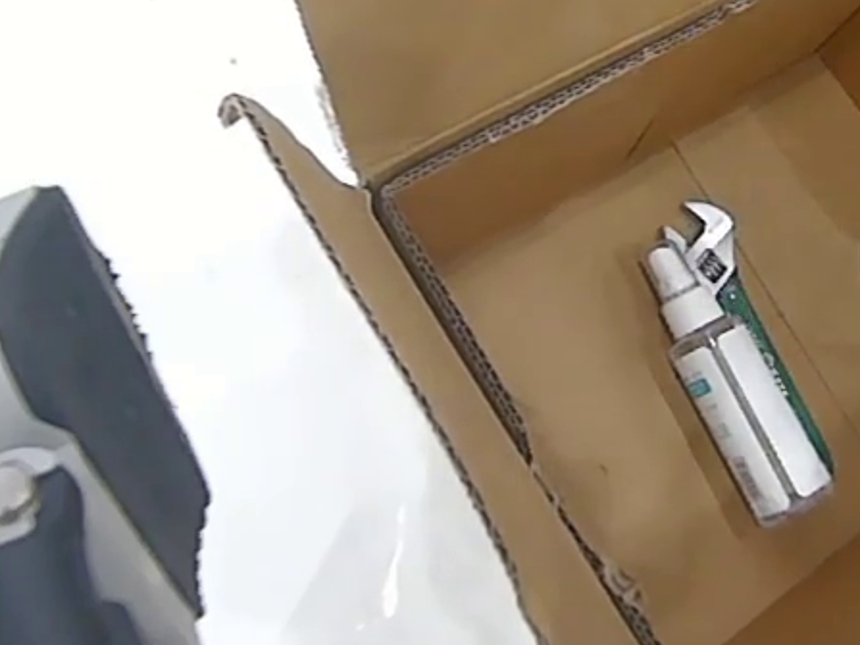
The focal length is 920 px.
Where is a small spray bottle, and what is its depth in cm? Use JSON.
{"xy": [718, 361], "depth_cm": 43.2}
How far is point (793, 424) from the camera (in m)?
0.428
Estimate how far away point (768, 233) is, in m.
0.493
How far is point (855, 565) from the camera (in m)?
0.415
